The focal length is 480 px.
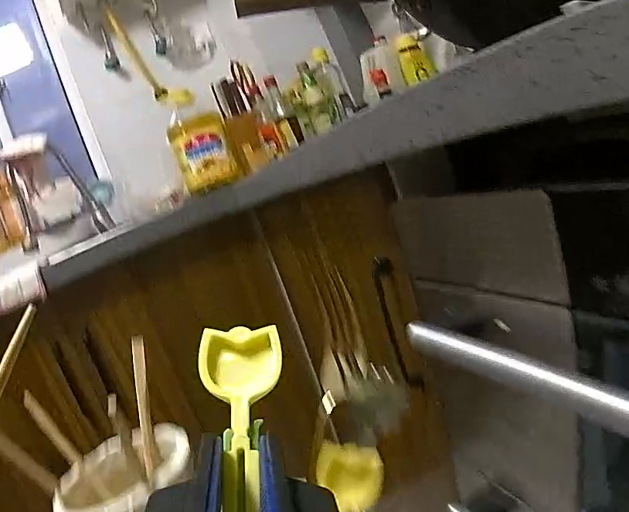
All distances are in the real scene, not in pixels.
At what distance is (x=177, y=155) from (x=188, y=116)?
4.90 inches

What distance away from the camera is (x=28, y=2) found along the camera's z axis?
4.394ft

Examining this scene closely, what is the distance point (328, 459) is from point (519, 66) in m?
0.208

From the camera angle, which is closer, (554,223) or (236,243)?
(554,223)

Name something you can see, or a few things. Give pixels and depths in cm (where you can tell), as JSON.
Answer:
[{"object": "cream ceramic holder", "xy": [119, 485]}, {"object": "yellow plastic spoon", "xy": [240, 360], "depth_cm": 15.6}]

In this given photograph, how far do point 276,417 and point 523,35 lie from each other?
2.826ft

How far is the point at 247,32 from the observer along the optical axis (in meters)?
1.209

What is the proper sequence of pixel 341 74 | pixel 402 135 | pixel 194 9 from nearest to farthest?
pixel 402 135 → pixel 341 74 → pixel 194 9

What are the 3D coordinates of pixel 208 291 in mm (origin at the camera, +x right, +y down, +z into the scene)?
(-197, 66, 870)

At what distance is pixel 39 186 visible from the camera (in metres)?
1.041

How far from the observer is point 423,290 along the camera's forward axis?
17.67 inches

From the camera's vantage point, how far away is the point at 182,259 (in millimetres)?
851

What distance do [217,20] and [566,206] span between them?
4.517ft

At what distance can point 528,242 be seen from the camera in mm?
298

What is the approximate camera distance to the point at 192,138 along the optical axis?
1.206m

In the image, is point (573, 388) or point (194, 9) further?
point (194, 9)

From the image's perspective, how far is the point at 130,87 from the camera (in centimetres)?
131.6

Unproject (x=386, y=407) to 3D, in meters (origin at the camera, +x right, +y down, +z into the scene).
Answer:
(0.029, 0.058, 0.178)
